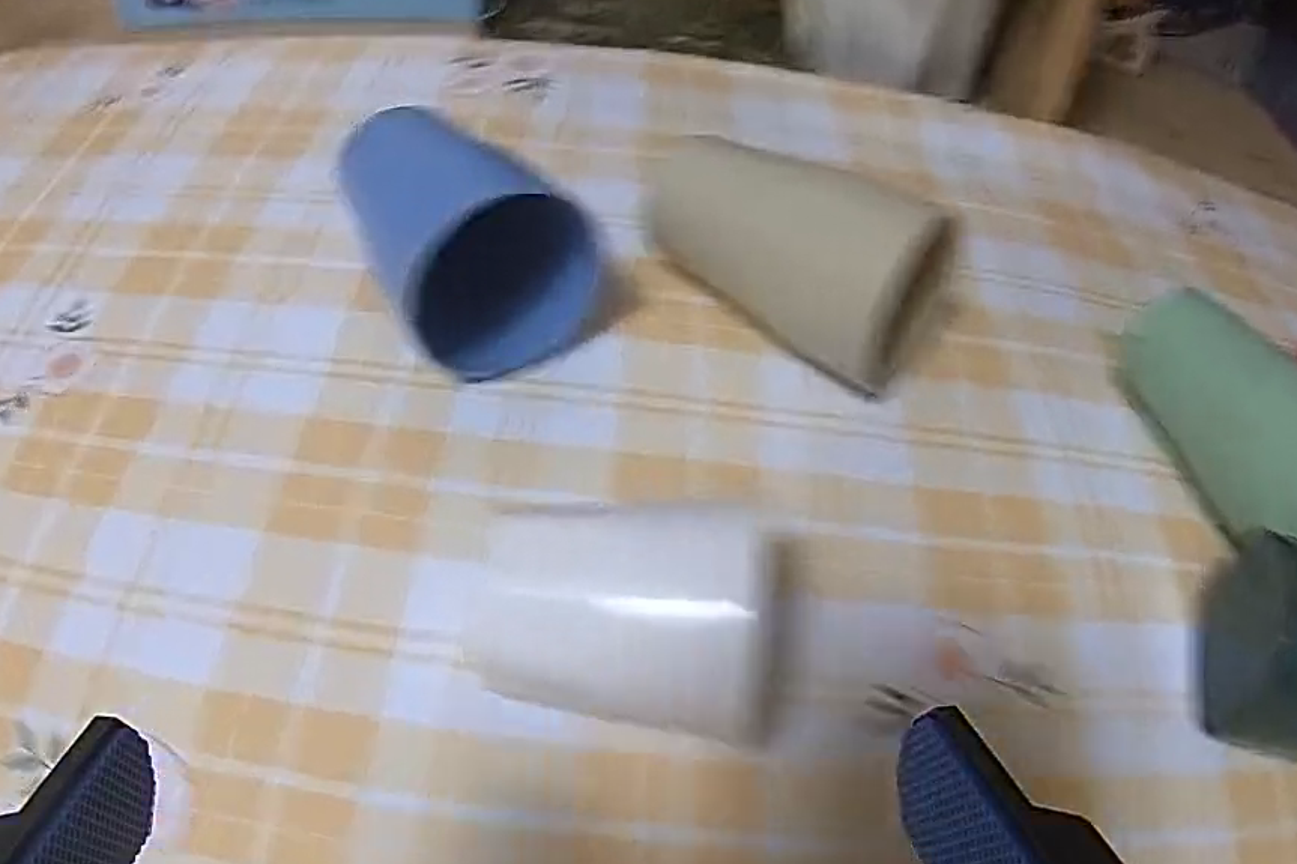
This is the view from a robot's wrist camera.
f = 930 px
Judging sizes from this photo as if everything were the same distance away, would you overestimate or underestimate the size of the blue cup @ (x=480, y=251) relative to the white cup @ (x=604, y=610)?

underestimate

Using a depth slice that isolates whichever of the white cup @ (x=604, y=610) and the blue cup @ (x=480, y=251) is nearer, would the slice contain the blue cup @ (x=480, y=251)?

no

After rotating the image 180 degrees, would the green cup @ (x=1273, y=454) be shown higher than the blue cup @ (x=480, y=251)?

yes

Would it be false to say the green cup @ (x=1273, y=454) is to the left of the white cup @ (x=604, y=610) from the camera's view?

yes

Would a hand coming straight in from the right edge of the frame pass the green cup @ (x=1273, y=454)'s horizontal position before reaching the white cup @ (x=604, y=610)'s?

yes

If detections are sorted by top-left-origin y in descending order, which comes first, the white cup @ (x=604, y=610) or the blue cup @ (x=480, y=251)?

the white cup

